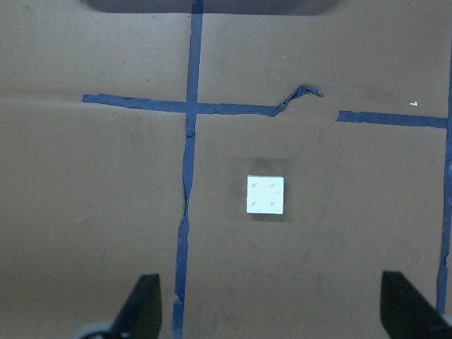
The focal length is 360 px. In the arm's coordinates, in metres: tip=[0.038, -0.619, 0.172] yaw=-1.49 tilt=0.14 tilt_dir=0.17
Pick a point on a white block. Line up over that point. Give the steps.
White block: pixel (265, 190)
Where the gripper would land: (258, 223)
Offset right in the image ≈ 0.006 m
Offset up in the image ≈ 0.033 m
Image right, in the arm's axes = (cos(yaw), sin(yaw)) = (cos(-1.49), sin(-1.49)) = (0.081, -0.997)
Image up, in the arm's axes = (-sin(yaw), cos(yaw)) = (0.997, 0.081)
Move = offset right × image right + offset up × image up = 0.006 × (0.081, -0.997) + 0.033 × (0.997, 0.081) = (0.033, -0.003) m
Goal = tip + move = (0.038, -0.619) + (0.033, -0.003) = (0.071, -0.622) m
Distance to move = √(0.033² + (-0.003)²) = 0.033 m
Lined up before the move (within 0.02 m)? 0.033 ≥ 0.02, so no
